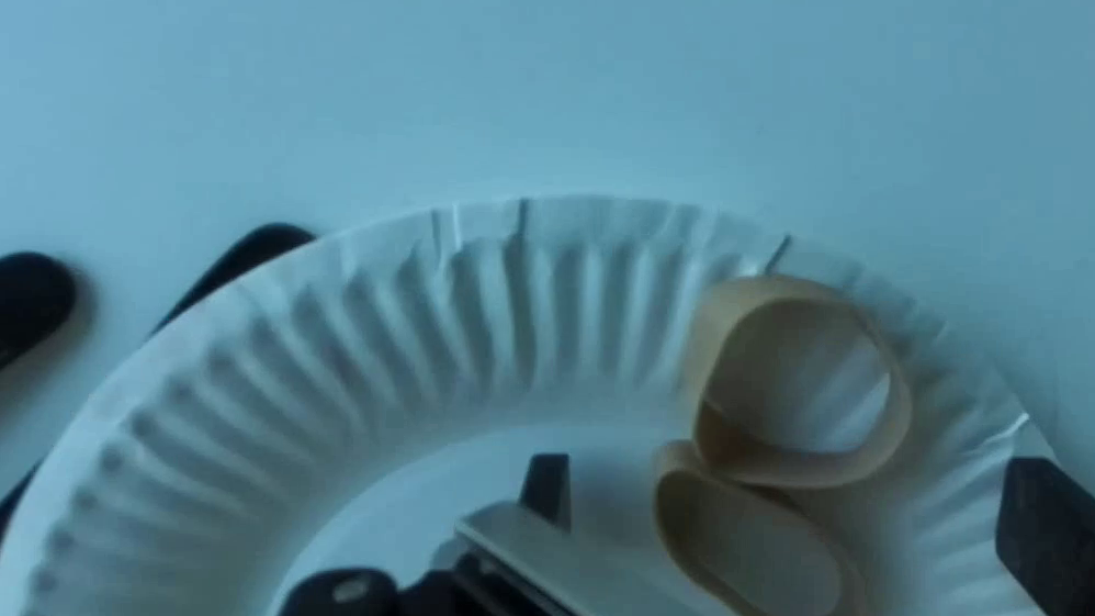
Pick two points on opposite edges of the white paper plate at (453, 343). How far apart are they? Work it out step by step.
Physical size ≈ 18.9 cm
Opposite edges: (16, 514), (1024, 413)
Size in pixels = √((1024 - 16)² + (514 - 413)²) = 1013 px
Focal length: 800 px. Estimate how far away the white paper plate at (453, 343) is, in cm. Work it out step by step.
Distance from the camera = focal length × physical size / size in pixels = 800 × 18.9 / 1013 = 14.9 cm
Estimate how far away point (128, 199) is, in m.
0.157
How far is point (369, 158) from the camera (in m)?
0.155
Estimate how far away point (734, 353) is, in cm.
15.4
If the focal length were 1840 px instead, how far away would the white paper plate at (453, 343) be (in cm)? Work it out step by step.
Distance from the camera = focal length × physical size / size in pixels = 1840 × 18.9 / 1013 = 34.3 cm
